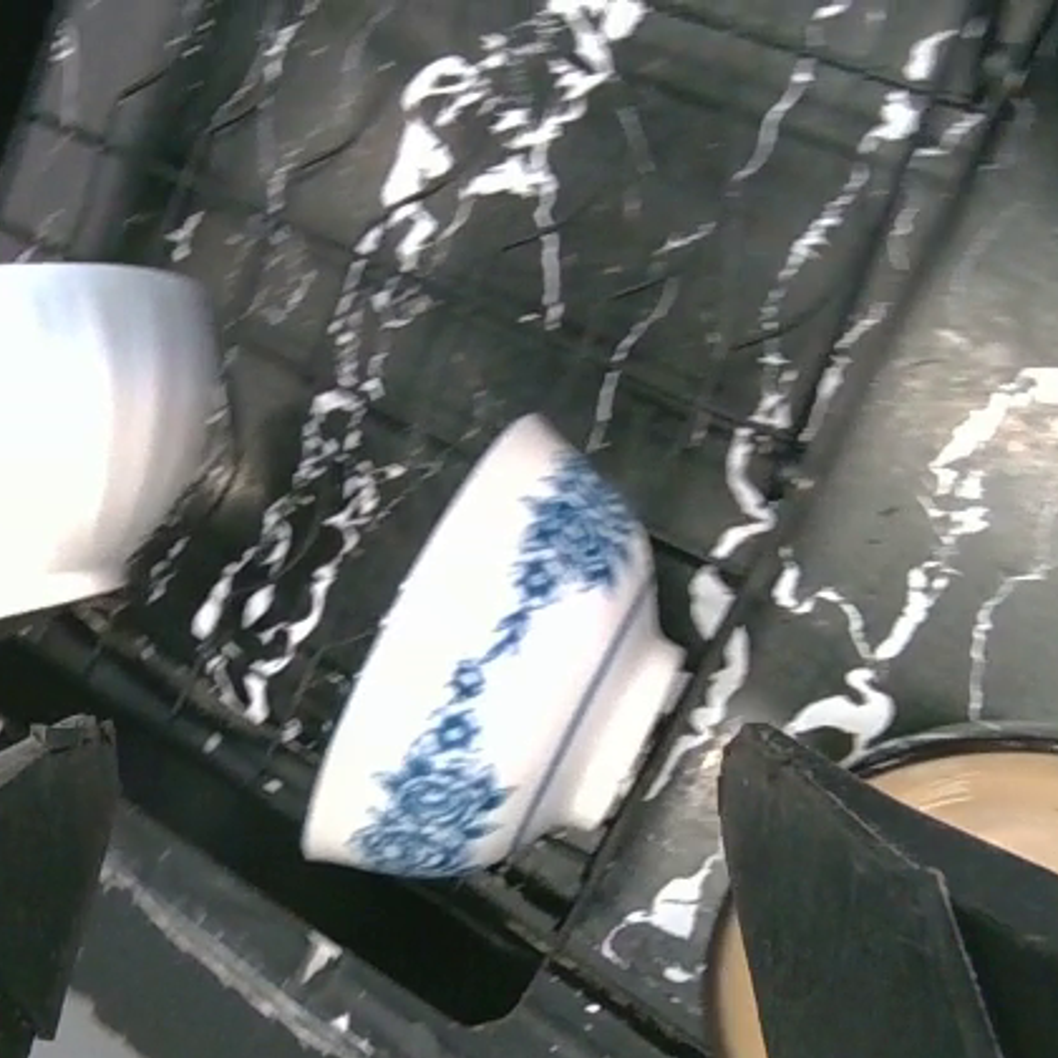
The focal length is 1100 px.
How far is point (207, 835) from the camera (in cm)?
37.7
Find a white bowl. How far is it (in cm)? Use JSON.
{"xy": [522, 673], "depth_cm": 21.9}
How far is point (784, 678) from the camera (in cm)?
30.5
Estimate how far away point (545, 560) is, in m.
0.222
